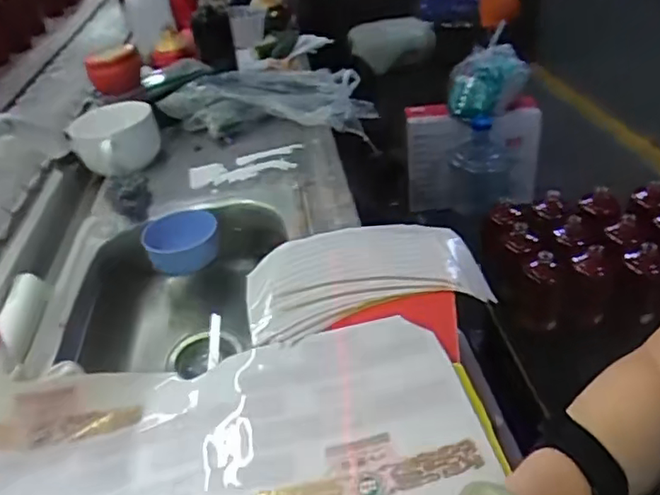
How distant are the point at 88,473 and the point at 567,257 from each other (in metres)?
0.87

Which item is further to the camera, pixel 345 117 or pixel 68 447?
pixel 345 117

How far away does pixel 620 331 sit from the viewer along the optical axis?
1068mm

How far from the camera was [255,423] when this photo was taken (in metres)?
0.52

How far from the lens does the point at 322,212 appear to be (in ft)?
2.74

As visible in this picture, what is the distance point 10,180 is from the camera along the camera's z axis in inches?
37.38

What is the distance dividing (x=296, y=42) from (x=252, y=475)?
1366 mm

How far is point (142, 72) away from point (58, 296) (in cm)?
67.3

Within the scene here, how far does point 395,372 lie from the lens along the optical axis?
21.65 inches

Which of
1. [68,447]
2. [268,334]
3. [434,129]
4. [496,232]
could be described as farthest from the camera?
[434,129]

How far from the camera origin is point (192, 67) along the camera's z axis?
121.2cm

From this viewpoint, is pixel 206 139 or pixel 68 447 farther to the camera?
pixel 206 139

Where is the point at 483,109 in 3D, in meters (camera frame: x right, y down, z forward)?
(0.553, -0.499, 2.033)

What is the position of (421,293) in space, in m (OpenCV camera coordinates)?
(0.104, 0.052, 0.644)

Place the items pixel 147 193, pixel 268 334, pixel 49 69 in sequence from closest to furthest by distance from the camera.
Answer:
pixel 268 334 < pixel 147 193 < pixel 49 69

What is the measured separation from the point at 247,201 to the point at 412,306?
36.9cm

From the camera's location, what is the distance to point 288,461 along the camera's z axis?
0.48 metres

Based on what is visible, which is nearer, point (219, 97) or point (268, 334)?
point (268, 334)

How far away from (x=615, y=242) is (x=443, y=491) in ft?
2.66

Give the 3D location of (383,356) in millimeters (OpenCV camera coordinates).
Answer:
(54, 110, 569)

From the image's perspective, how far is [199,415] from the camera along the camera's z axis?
0.53 metres

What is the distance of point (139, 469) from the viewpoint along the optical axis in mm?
501

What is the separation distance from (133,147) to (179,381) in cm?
58.7
